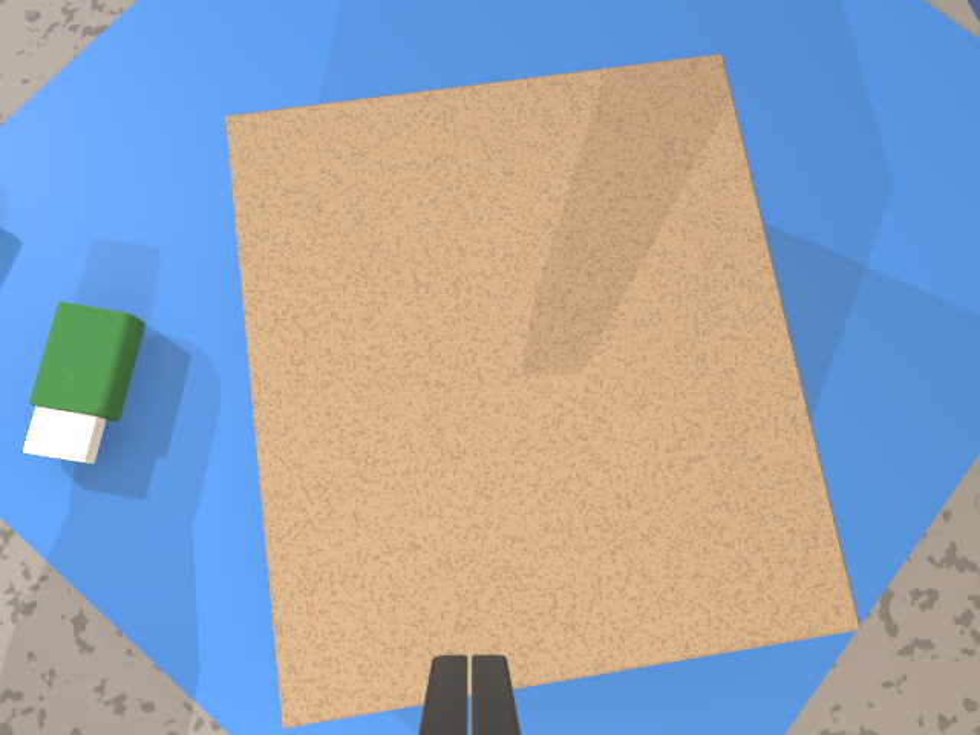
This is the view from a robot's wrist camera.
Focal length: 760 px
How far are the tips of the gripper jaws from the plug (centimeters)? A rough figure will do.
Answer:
17 centimetres
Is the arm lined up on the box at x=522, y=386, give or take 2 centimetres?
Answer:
No
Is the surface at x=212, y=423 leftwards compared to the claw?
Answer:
Yes
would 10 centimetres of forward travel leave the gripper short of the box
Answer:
No
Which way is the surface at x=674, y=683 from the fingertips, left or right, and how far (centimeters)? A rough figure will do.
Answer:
6 centimetres right
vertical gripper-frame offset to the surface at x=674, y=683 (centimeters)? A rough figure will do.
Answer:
8 centimetres down
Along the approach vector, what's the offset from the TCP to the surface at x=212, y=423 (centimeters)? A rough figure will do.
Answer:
12 centimetres
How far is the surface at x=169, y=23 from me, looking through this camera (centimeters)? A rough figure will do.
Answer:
29 centimetres
